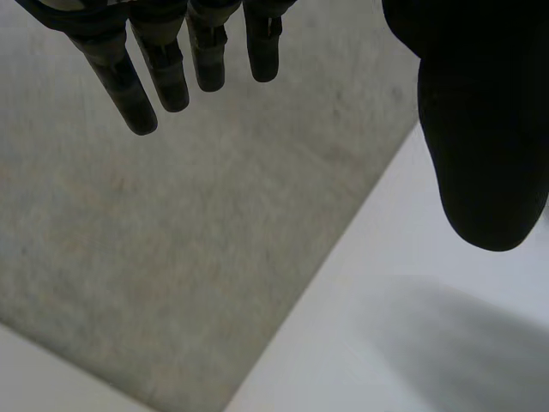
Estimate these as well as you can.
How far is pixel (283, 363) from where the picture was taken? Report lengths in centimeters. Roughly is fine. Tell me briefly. The depth of pixel (283, 363) is 55 centimeters.
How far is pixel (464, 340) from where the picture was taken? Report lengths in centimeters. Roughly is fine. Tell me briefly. The depth of pixel (464, 340) is 28 centimeters.
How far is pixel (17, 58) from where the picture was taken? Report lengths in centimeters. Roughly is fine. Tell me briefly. The depth of pixel (17, 58) is 58 centimeters.
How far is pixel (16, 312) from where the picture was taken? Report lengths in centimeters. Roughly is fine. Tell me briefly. The depth of pixel (16, 312) is 59 centimeters.
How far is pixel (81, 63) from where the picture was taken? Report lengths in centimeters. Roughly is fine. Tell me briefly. The depth of pixel (81, 63) is 59 centimeters.
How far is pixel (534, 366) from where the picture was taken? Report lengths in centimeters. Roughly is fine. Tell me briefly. The depth of pixel (534, 366) is 22 centimeters.
